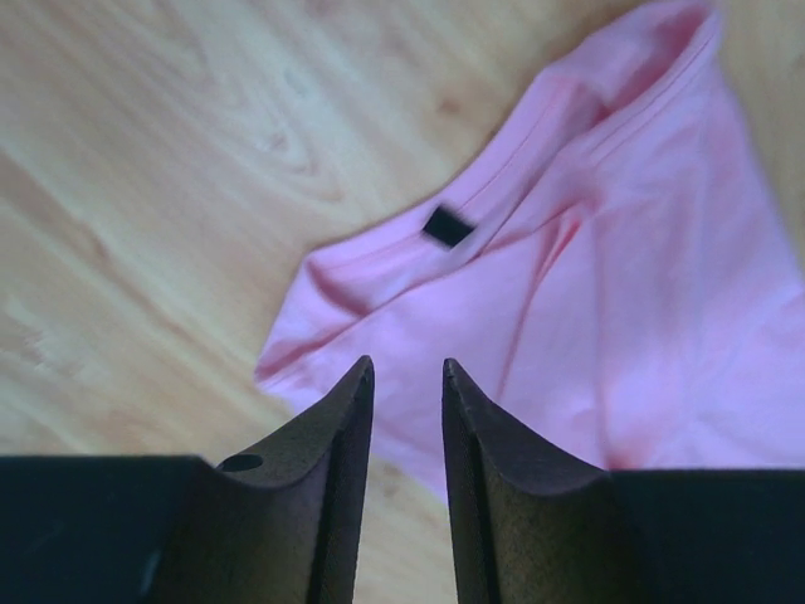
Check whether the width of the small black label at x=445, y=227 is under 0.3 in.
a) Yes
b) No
b) No
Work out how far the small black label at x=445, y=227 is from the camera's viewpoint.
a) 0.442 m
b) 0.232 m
b) 0.232 m
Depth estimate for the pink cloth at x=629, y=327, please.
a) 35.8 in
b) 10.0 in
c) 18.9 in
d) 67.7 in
b) 10.0 in
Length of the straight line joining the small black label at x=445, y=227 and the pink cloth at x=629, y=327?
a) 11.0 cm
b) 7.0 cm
a) 11.0 cm
